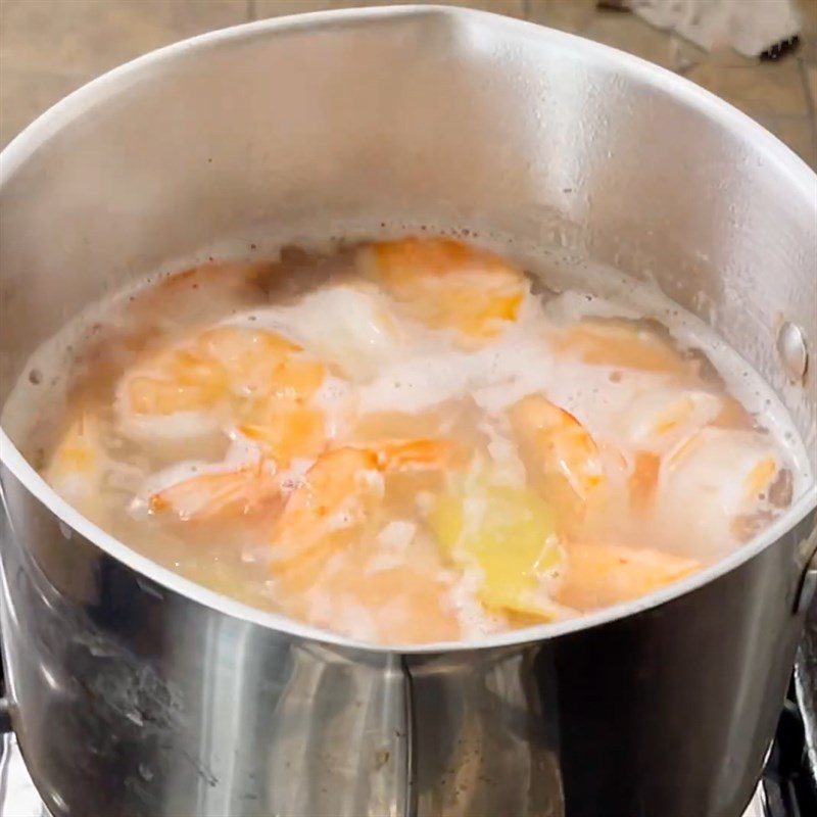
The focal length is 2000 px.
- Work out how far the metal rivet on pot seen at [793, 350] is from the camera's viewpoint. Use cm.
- It's roughly 44.7 cm from the lens.
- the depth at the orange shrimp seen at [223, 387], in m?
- 0.455 m or so.
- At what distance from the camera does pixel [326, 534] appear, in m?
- That's 0.419 m.
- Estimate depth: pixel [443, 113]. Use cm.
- About 46.6 cm.
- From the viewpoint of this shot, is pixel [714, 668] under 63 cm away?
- yes
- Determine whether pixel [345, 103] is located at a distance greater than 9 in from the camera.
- yes
